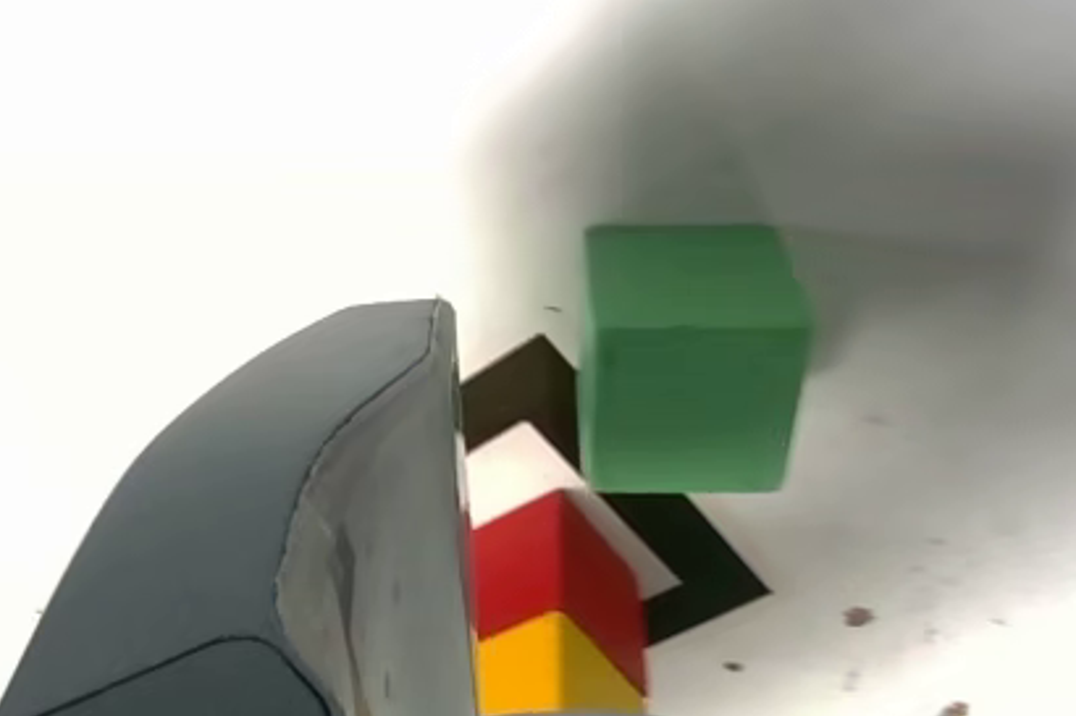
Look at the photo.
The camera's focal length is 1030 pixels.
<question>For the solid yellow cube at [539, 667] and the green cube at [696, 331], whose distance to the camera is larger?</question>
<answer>The solid yellow cube.</answer>
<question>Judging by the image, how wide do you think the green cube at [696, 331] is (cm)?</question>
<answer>4.1 cm.</answer>
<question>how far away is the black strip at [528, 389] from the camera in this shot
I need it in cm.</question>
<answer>24.3 cm.</answer>
